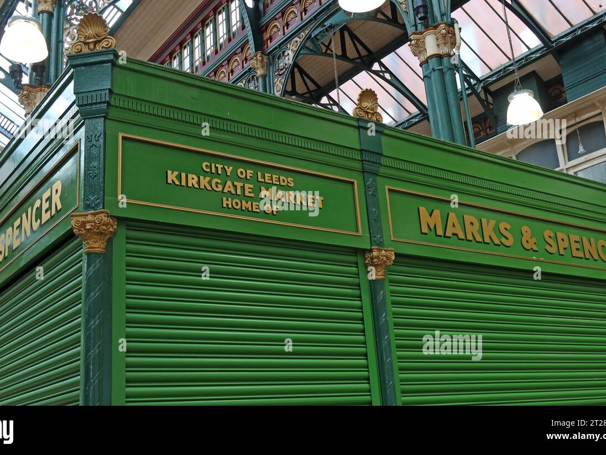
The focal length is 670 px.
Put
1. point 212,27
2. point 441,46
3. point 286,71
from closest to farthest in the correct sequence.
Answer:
point 441,46 → point 286,71 → point 212,27

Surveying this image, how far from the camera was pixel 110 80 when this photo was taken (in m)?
4.77

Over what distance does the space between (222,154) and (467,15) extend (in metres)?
13.9

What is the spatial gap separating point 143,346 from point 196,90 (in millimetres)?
2008

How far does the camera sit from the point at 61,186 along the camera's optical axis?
16.1 feet

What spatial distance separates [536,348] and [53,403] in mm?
4568

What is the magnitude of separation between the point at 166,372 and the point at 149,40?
1690 centimetres

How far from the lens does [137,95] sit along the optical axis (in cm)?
488

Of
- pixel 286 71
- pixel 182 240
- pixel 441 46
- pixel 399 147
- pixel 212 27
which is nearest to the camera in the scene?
pixel 182 240

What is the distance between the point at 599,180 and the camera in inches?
609

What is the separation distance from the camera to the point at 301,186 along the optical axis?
5.54m

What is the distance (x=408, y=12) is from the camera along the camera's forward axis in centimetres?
1158

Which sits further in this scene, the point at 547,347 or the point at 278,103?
the point at 547,347

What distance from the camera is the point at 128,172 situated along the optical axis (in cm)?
467

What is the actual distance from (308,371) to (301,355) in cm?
14

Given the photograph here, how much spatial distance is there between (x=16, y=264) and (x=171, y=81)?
2.04m

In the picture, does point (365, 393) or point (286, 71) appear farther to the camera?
point (286, 71)

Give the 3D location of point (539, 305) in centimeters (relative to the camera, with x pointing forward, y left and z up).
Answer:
(699, -244, -80)

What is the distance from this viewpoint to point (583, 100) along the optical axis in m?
15.7

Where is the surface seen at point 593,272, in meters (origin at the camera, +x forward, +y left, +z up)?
(7.59, -3.25, -0.50)

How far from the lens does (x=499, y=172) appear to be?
701 centimetres

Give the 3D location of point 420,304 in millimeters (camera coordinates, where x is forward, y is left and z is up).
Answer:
(6027, -1048, -688)

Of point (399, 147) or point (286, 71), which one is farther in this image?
point (286, 71)
